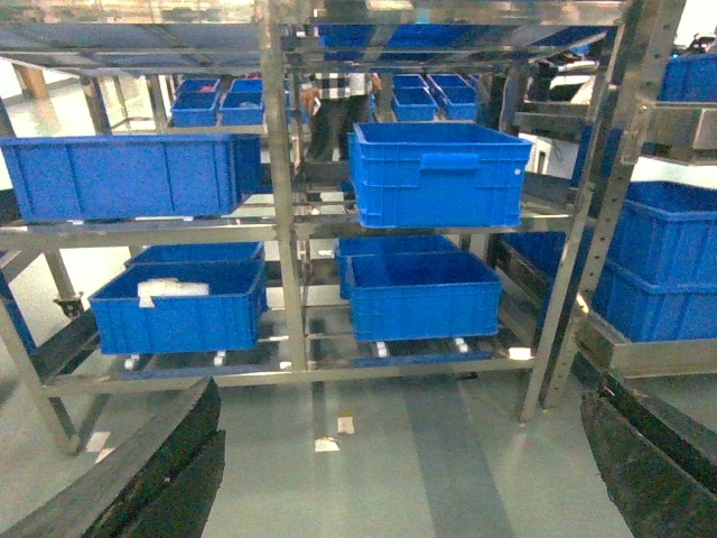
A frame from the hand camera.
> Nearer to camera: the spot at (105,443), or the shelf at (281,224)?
shelf at (281,224)
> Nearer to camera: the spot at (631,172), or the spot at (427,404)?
spot at (631,172)
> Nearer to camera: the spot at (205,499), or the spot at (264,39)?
spot at (205,499)
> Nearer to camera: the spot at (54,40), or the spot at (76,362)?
spot at (54,40)
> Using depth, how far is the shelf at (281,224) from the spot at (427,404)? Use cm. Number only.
79.7
